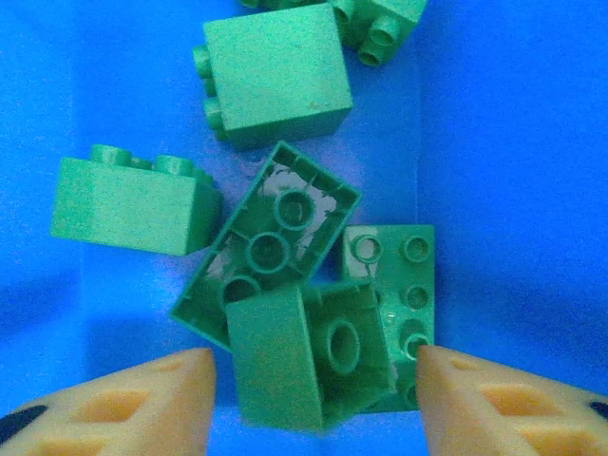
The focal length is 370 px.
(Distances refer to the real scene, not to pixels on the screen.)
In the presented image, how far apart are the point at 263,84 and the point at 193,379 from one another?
0.258 ft

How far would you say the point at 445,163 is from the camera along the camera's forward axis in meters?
0.124

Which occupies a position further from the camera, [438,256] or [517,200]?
[438,256]

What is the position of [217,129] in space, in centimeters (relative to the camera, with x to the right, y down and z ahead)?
(-2.9, -3.2, 11.9)

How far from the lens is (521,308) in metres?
0.089

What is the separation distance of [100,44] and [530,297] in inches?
6.16

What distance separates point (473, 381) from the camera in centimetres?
7.0

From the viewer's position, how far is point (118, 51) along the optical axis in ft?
0.432

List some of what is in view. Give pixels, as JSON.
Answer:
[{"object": "green brick", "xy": [304, 356]}]

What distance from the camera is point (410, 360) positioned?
0.400 ft

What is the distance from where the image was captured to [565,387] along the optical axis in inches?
2.66

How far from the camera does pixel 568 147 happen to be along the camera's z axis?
0.075 meters

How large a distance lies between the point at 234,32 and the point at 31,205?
7.8 cm

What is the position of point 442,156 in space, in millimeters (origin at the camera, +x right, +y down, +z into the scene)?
(45, -24, 125)

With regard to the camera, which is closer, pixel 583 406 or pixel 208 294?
pixel 583 406

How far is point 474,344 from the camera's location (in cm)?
10.8

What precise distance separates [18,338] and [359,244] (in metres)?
0.101

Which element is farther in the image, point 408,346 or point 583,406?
point 408,346
